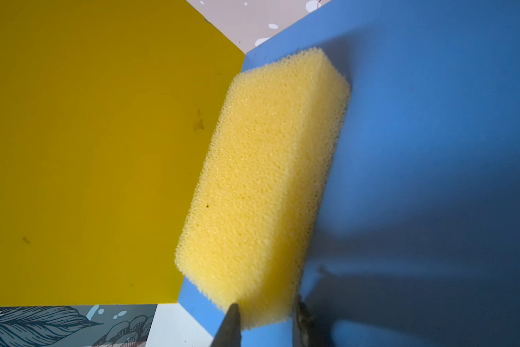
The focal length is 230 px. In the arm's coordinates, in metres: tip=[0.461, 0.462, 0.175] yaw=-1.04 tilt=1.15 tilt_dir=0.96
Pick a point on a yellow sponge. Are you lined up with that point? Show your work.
Yellow sponge: pixel (245, 238)
Spot straight below the gripper: (265, 314)
Gap right in the image: about 0.001 m
Gap up in the image: about 0.026 m
Image right, in the arm's axes = (cos(yaw), sin(yaw)) = (cos(-1.04), sin(-1.04)) = (0.506, -0.862)
Image up, in the arm's axes = (-sin(yaw), cos(yaw)) = (0.862, 0.506)
Move = gap right * image right + gap up * image up = 0.001 * (0.506, -0.862) + 0.026 * (0.862, 0.506) = (0.023, 0.012) m
Goal = tip + move = (0.461, 0.462) + (0.023, 0.012) = (0.484, 0.474) m
Length of the move = sqrt(0.023^2 + 0.012^2) = 0.026 m
Lined up (within 0.02 m)? 0.026 >= 0.02, so no
